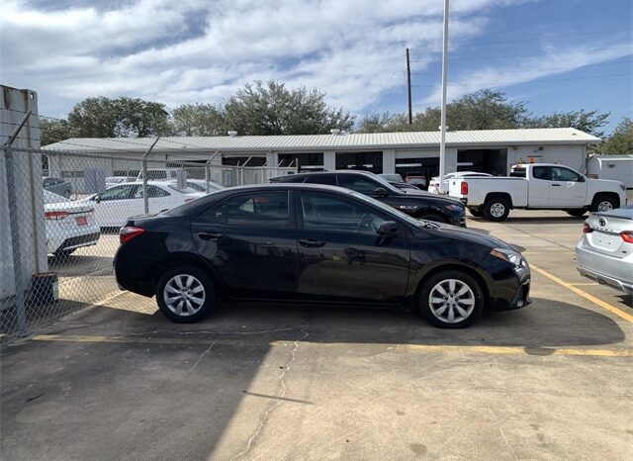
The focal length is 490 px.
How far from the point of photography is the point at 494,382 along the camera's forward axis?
403 centimetres

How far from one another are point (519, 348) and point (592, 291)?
2934mm

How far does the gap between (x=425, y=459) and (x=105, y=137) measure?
187ft

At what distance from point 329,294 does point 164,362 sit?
1.83 meters

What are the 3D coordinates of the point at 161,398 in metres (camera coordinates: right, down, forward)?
(-1.21, 1.31, 3.82)

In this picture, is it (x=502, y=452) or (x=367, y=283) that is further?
(x=367, y=283)

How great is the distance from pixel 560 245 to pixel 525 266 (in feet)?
21.7

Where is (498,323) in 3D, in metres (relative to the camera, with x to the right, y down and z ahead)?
(2.05, 1.05, 5.47)

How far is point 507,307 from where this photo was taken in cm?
525

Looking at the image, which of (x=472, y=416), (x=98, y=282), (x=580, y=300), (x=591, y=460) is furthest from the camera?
(x=98, y=282)

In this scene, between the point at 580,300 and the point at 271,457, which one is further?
the point at 580,300

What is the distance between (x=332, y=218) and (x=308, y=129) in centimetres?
4298

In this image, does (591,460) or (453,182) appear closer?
(591,460)

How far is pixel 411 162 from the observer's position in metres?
33.4

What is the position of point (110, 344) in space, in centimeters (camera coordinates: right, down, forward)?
(-211, 117, 500)

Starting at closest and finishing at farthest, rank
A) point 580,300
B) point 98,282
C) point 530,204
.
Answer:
point 580,300, point 98,282, point 530,204

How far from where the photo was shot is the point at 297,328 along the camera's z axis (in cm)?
540

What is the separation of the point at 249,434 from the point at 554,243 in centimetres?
1024

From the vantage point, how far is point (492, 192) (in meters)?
16.1

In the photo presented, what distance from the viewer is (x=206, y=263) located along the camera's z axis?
543cm

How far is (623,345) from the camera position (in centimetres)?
483

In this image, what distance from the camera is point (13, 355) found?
15.5ft

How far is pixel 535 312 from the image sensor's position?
5938 mm
